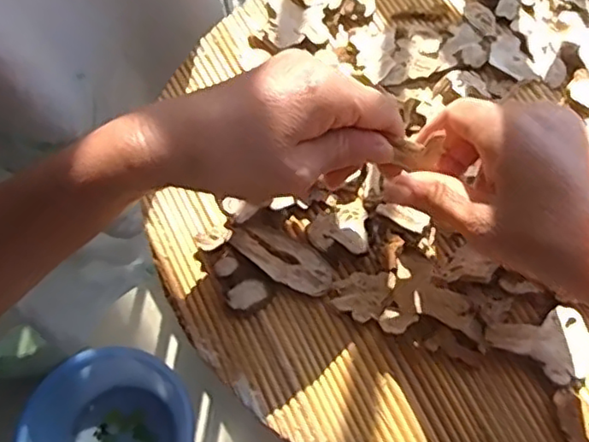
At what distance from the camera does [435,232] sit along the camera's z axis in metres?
0.375

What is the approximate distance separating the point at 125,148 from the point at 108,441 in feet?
4.610

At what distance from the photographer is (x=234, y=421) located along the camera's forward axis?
5.046 ft

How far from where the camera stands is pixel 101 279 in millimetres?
895

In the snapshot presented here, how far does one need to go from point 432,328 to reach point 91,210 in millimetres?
187

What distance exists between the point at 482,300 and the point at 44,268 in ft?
0.771

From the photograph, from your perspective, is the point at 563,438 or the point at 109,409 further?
the point at 109,409

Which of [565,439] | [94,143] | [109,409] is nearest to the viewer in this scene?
[94,143]

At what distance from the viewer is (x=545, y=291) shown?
13.72 inches

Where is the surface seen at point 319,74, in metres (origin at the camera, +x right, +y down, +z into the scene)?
(0.011, -0.067, 0.294)

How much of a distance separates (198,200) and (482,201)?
0.568ft

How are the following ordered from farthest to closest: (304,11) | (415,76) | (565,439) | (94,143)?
(304,11) → (415,76) → (565,439) → (94,143)

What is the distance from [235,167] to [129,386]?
1.368m

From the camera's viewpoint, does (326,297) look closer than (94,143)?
No

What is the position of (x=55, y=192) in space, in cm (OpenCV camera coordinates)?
(-10.6, -1.2, 29.1)

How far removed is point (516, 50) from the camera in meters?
0.429

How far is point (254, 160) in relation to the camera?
0.948 feet

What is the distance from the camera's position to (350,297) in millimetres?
353

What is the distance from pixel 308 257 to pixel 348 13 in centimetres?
18.7

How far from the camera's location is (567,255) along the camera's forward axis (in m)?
0.250

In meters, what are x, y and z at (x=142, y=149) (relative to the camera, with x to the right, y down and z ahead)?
(-0.065, -0.031, 0.279)

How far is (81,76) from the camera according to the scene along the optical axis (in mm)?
474

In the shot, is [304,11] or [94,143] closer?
[94,143]
